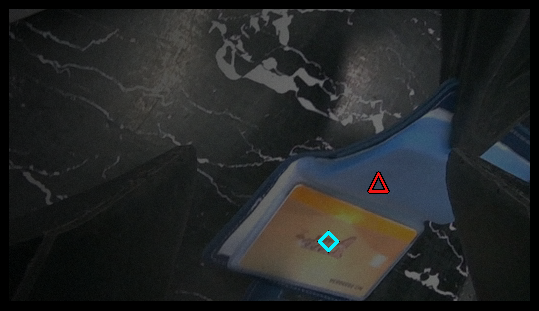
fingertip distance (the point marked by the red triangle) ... 1.5 inches.
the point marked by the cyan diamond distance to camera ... 8.3 inches.
